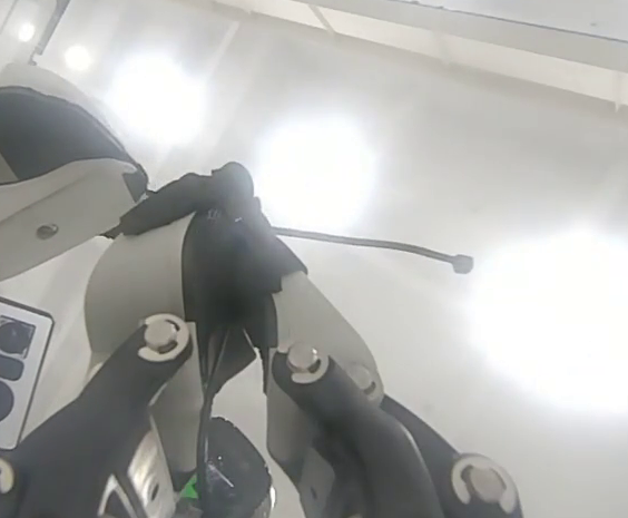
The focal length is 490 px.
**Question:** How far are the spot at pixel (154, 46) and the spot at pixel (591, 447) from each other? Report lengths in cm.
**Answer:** 586.3 centimeters.

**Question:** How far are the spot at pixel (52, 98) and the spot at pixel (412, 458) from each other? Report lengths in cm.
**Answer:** 11.8 centimeters.

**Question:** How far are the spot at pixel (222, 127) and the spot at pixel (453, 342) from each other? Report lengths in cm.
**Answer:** 318.7 centimeters.

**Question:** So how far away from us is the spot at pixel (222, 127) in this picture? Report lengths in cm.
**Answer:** 530.7 centimeters.

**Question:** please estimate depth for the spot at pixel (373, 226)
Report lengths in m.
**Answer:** 4.889 meters.

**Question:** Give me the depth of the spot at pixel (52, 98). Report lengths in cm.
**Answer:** 12.1 centimeters.

